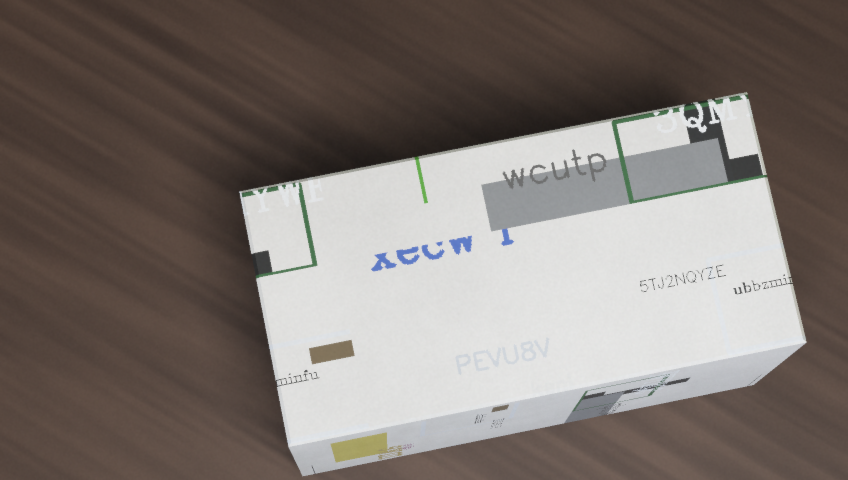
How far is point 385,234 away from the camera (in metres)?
0.507

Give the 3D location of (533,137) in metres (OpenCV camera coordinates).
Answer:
(0.025, -0.024, 0.511)

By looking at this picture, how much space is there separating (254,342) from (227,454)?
0.098 feet

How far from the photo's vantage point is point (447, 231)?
50.7 centimetres

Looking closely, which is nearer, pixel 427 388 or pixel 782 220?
pixel 427 388

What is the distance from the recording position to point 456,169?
0.510 meters

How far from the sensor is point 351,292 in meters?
0.504

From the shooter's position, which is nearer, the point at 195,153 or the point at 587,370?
the point at 587,370

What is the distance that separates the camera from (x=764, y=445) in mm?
577

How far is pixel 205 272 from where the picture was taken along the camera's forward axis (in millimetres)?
584

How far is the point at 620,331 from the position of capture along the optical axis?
50.3cm

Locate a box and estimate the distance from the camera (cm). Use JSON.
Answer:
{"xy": [521, 283], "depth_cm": 50.5}

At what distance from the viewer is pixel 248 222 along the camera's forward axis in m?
0.507

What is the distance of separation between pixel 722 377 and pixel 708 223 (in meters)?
0.052

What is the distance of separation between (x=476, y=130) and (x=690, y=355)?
0.377ft

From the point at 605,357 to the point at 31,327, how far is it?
0.163 m

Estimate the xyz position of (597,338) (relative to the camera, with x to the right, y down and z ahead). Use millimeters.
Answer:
(39, 22, 503)
